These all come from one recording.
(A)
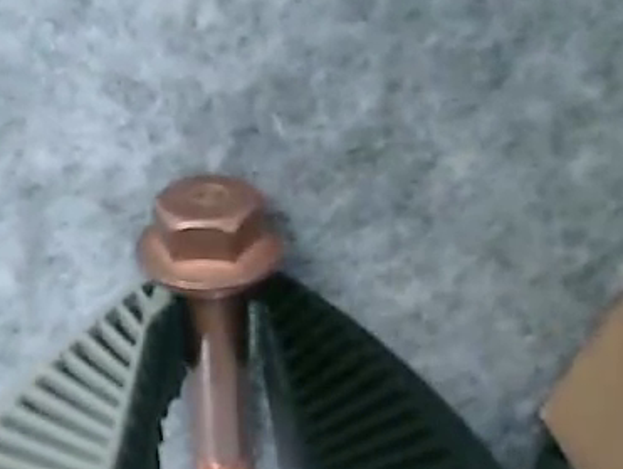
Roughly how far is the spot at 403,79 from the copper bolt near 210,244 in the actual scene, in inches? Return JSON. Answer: {"estimate_in": 1.3}
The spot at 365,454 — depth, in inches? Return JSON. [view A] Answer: {"estimate_in": 3.5}
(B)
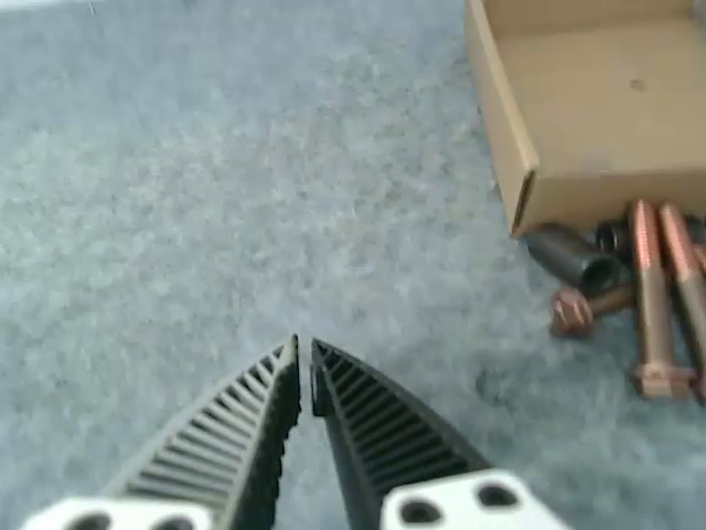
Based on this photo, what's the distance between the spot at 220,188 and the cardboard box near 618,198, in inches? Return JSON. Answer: {"estimate_in": 6.9}
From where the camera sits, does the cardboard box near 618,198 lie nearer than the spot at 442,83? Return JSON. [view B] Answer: {"estimate": true}
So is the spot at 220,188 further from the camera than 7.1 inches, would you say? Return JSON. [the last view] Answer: {"estimate": true}
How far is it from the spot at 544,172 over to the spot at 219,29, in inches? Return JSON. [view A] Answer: {"estimate_in": 2.0}
